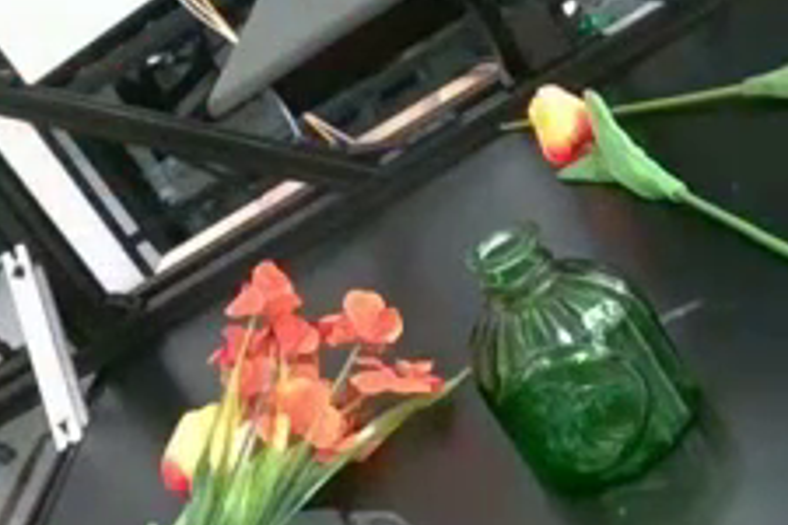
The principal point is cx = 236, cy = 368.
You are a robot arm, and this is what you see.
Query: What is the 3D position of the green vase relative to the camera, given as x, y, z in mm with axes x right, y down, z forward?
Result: [106, 7, 360]
